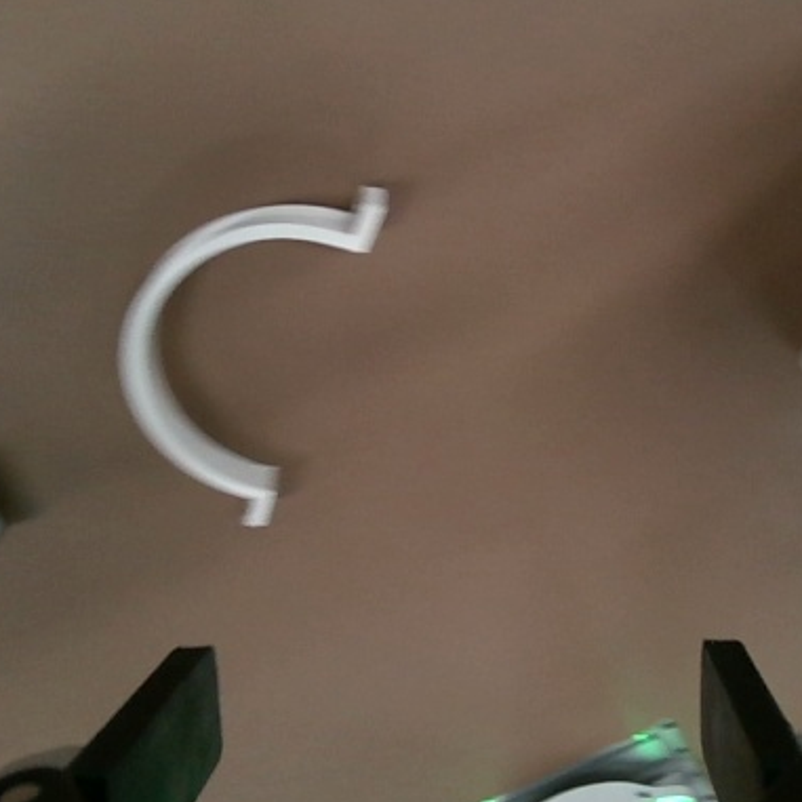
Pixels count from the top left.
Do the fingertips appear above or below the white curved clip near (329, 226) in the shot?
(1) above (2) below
(2) below
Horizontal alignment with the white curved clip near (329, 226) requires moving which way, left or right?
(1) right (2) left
(2) left
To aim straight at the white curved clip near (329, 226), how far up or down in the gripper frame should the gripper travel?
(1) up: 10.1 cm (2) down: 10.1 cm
(1) up: 10.1 cm
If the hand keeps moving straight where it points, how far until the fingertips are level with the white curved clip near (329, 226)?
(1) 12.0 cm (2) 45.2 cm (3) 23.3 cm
(3) 23.3 cm
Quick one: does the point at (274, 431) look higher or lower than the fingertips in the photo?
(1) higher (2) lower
(1) higher
